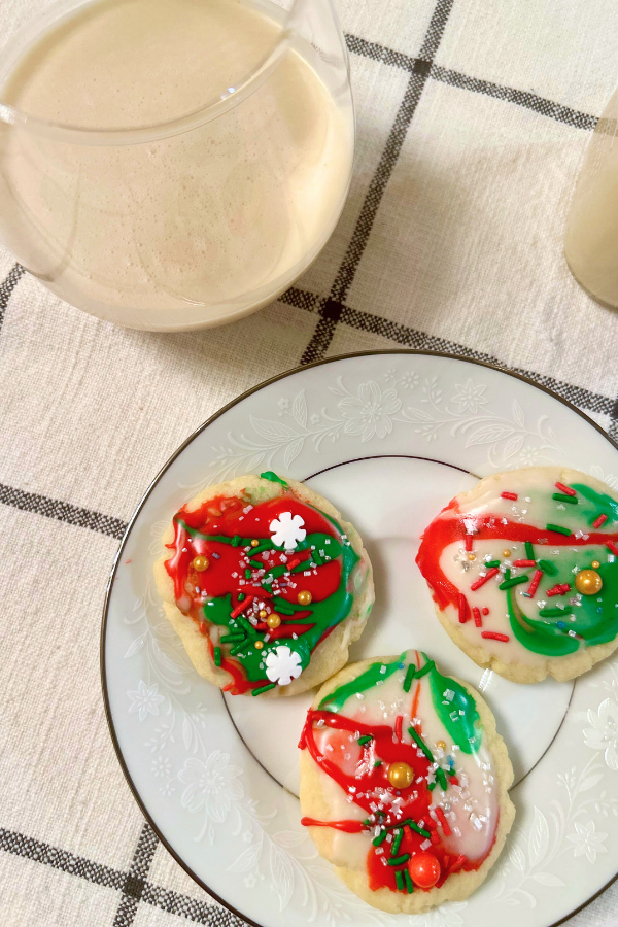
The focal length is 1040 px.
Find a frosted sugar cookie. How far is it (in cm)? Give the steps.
Pixel: (404, 782)
Opposite edges: (375, 660), (433, 905)
Apparent size = sqrt((433 - 375)**2 + (905 - 660)**2) = 252 px
Physical size ~ 7.0 cm
Depth = focal length * physical size / apparent size = 1040 * 7.0 / 252 = 28.9 cm
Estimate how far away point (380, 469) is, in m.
0.310
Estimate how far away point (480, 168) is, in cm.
32.5
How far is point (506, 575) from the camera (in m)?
0.293
